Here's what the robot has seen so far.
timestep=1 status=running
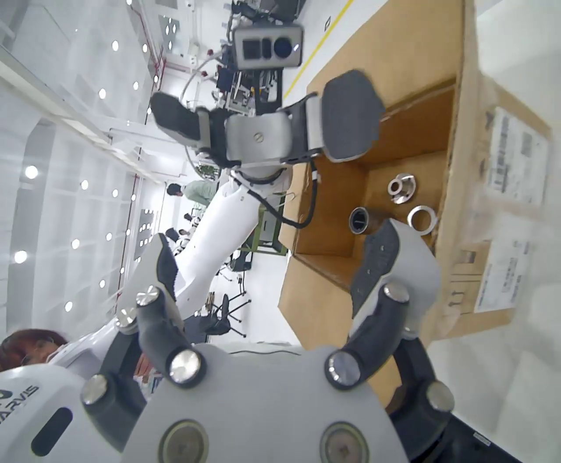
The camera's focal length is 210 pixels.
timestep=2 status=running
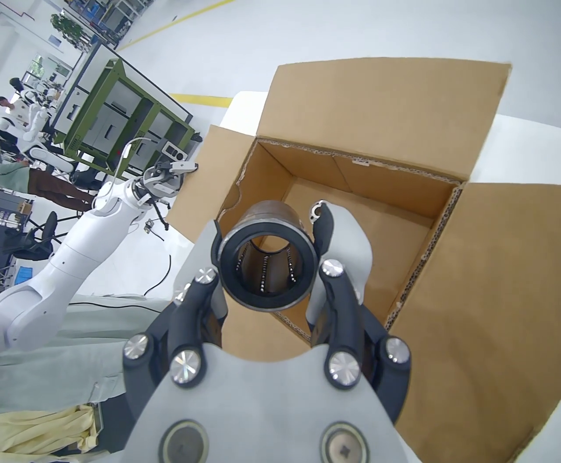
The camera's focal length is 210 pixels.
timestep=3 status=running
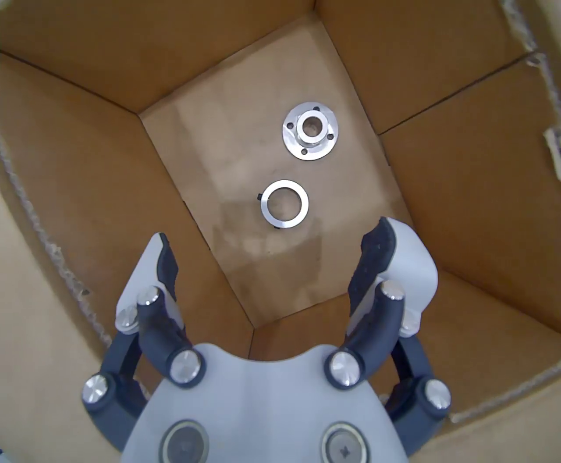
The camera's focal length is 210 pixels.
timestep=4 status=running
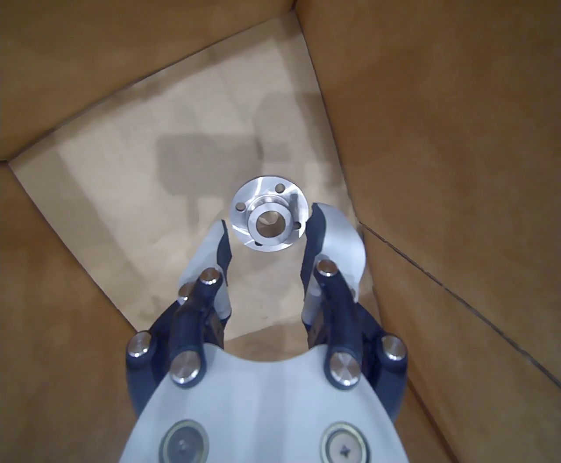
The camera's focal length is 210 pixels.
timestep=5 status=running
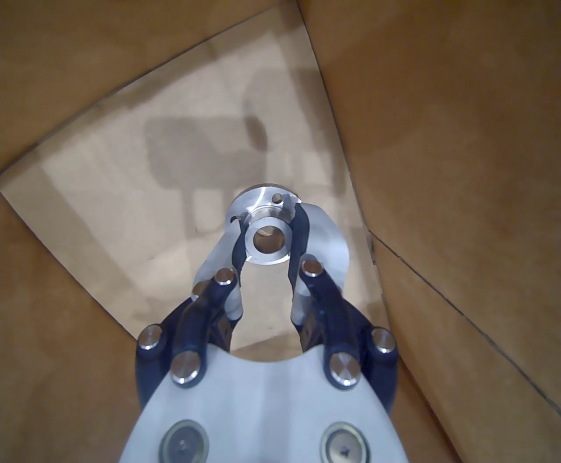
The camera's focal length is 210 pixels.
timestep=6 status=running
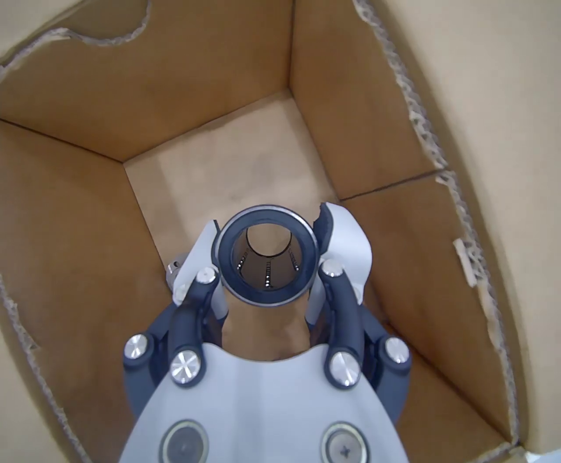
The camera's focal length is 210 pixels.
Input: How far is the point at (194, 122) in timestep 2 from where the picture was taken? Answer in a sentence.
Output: I'd estimate 2006 millimeters.
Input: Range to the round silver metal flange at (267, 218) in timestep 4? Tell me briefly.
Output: Roughly 154 millimeters.
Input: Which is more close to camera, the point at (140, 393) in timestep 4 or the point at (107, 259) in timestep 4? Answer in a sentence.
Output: That's the point at (140, 393) in timestep 4.
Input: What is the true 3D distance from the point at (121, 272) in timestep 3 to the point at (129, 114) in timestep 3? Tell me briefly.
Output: About 175 millimeters, straight-line.
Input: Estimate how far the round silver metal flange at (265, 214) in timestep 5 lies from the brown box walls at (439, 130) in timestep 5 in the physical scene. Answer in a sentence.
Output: It comes to 90 millimeters.
